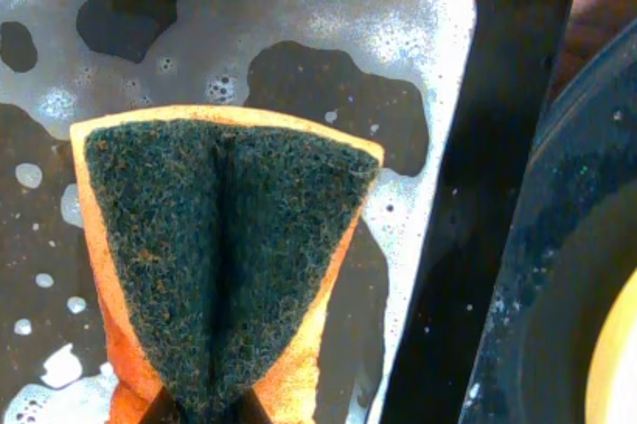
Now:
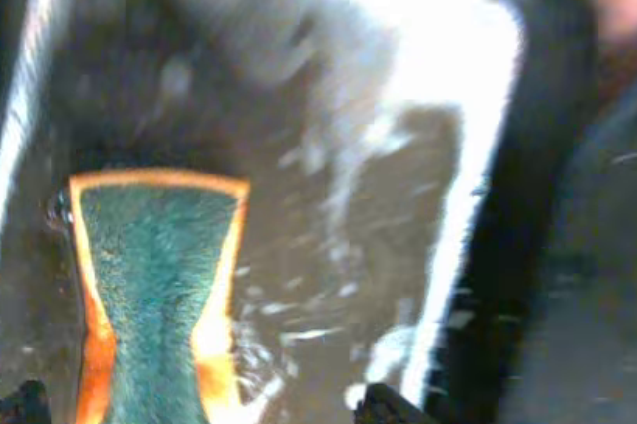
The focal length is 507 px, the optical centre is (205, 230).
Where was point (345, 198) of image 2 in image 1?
hidden
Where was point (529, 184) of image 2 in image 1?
[502, 160]
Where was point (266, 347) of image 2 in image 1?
hidden
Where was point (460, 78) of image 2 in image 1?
[425, 44]
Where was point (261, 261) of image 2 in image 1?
hidden
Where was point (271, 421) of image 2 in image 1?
hidden
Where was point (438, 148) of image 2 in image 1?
[403, 124]
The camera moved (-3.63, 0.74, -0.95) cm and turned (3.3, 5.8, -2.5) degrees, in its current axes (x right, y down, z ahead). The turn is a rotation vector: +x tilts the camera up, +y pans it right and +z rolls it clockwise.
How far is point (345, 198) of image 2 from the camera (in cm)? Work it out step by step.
Match in image 1: hidden, so can't triangulate
Depth: about 18.3 cm
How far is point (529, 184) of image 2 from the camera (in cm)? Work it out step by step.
Match in image 1: (502, 160)
Lens distortion: small
Corrected for the turn = (502, 160) rotated by (-3.3, -5.8, 2.5) degrees = (437, 204)
Disparity in x = 437 - 529 = -92 px
Pixels from centre = 437 - 205 = 232 px
Depth = (focal length * move right - pixels from centre * move ahead) / disparity = (507 * (-3.63) - 232 * (-0.95)) / (-92) = (-1840.41 - (-220.4)) / (-92) = -1620.01 / (-92) = 17.6 cm
